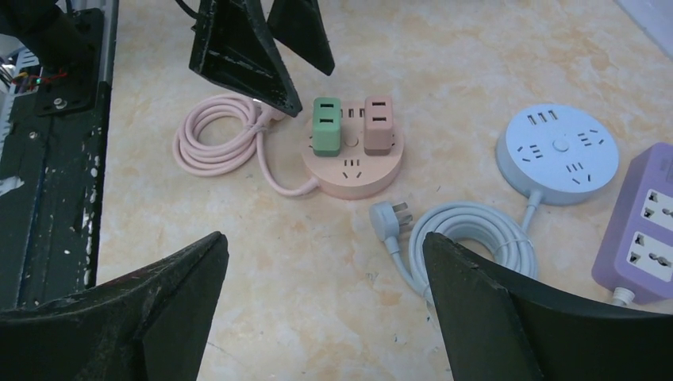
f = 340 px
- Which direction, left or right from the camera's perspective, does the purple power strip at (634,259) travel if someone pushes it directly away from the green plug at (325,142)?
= right
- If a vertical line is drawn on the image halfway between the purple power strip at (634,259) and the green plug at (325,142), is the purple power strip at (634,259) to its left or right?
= right
